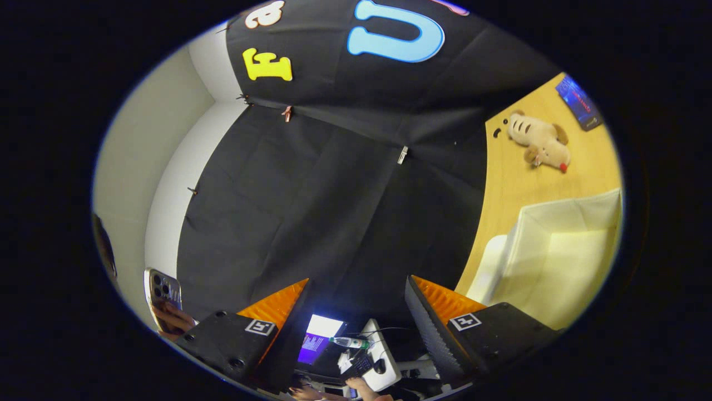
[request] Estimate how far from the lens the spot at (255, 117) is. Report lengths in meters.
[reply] 0.882 m
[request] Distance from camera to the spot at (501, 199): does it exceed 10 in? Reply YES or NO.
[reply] YES
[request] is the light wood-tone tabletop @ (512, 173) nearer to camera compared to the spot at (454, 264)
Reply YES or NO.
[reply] YES
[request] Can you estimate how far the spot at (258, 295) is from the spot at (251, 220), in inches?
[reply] 16.0 in
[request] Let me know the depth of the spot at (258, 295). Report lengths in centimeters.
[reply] 64.7 cm
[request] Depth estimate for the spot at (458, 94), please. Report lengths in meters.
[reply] 0.516 m
